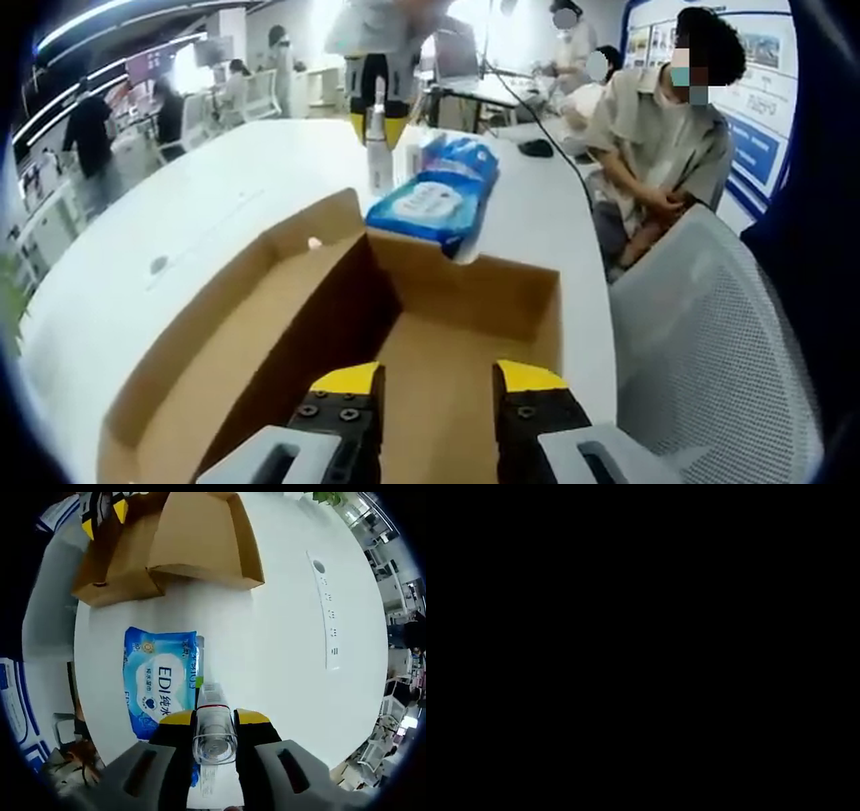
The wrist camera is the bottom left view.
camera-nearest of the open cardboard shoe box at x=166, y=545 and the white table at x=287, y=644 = open cardboard shoe box
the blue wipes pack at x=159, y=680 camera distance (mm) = 178
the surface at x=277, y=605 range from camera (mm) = 224
